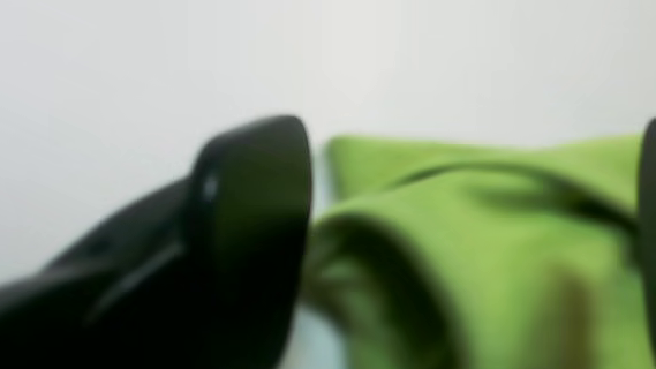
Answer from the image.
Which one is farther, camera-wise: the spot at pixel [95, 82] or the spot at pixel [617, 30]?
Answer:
The spot at pixel [617, 30]
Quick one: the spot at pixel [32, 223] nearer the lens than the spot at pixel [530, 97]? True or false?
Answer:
True
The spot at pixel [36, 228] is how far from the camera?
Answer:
144 millimetres
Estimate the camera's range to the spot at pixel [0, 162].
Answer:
146 millimetres
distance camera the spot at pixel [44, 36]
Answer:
155 millimetres
